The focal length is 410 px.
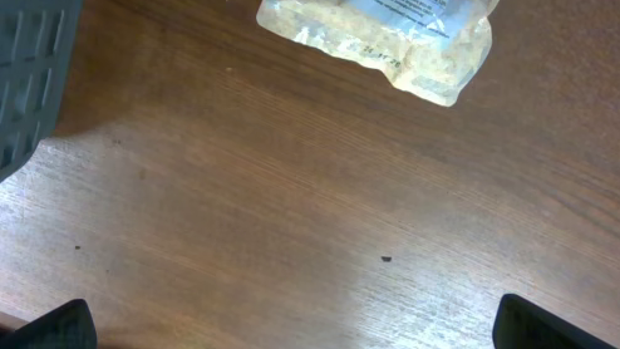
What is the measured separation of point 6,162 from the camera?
9.45 inches

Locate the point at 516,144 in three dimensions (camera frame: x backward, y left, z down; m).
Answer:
(-0.305, -0.153, -0.022)

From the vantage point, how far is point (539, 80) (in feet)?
0.95

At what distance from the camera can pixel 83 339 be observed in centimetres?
8.9

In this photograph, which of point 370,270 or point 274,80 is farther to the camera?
point 370,270

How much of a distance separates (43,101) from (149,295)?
0.612 feet

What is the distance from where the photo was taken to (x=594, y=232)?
32.9 cm

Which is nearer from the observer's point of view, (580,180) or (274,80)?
(274,80)

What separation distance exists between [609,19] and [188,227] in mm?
339

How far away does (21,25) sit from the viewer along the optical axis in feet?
0.65

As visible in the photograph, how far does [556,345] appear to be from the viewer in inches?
2.94

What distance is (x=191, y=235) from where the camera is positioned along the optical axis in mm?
335

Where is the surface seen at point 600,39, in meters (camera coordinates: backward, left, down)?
(-0.280, -0.197, -0.092)

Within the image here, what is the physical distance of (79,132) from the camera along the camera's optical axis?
0.31 m

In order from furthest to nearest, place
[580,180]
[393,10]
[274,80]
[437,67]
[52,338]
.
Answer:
[580,180] → [274,80] → [437,67] → [393,10] → [52,338]

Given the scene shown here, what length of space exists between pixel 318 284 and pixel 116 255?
17.5 cm

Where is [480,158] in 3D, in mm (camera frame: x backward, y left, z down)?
(-309, -127, -12)

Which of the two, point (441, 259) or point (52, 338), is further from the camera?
point (441, 259)

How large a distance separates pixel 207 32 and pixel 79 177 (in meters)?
0.16

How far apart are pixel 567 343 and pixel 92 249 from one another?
35.6 centimetres

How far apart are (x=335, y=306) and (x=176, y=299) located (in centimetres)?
14.1

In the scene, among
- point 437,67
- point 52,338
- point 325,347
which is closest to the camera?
point 52,338

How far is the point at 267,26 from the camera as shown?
0.848 ft
